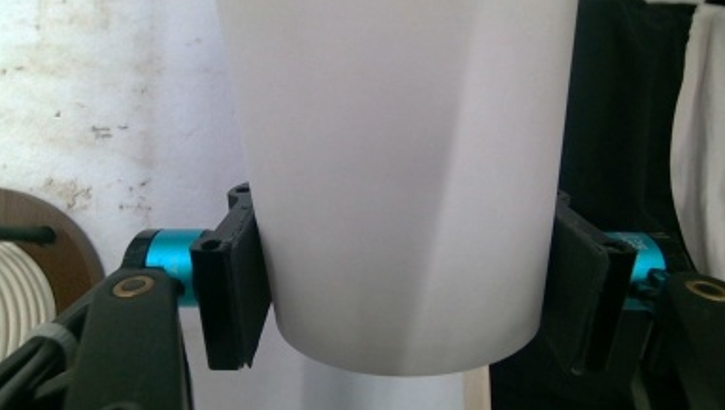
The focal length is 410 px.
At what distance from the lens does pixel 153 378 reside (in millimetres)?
49

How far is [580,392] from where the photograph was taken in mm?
315

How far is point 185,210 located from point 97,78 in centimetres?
7.4

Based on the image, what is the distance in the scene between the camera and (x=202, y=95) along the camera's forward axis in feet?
0.619

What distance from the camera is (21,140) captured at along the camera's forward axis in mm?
179

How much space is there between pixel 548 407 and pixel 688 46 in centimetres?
30.5

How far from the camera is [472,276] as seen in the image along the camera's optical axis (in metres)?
0.071

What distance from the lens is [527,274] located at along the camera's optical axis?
3.00 inches

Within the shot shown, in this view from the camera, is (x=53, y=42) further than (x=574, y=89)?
No

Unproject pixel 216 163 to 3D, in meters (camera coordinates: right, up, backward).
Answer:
(-0.067, 0.019, -0.186)

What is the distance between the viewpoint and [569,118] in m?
0.320

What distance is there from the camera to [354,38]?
5.7 centimetres

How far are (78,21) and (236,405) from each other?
18.9 centimetres

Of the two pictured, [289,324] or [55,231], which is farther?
[55,231]

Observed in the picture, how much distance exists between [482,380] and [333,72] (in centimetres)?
18.1

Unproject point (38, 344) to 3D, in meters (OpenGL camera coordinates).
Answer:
(-0.049, -0.021, -0.061)

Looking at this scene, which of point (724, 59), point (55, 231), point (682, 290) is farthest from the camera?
point (724, 59)

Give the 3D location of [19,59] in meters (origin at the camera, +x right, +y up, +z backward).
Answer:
(-0.155, 0.066, -0.182)

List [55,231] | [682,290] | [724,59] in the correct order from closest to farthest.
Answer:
[682,290] < [55,231] < [724,59]

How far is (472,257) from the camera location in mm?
70

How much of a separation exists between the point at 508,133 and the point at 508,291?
29mm

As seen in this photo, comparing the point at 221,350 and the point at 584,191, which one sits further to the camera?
the point at 584,191
